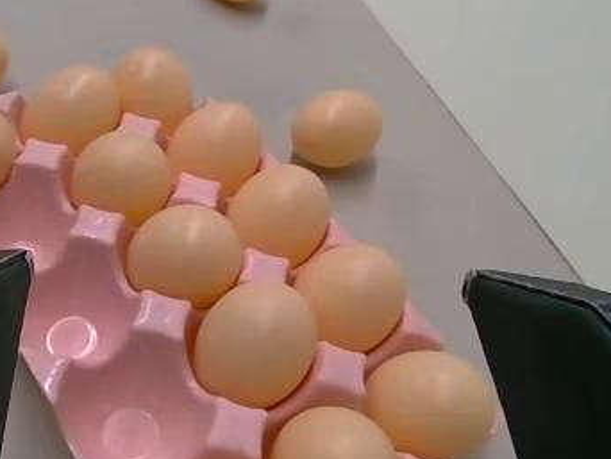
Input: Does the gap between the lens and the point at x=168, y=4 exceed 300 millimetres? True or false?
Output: true
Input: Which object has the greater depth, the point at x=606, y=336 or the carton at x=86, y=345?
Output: the carton at x=86, y=345
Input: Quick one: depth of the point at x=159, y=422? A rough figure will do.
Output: around 224 millimetres
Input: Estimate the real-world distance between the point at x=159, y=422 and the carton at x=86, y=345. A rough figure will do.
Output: around 38 millimetres
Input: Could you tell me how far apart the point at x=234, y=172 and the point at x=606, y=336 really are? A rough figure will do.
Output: around 223 millimetres
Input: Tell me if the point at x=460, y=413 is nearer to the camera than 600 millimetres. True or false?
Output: true
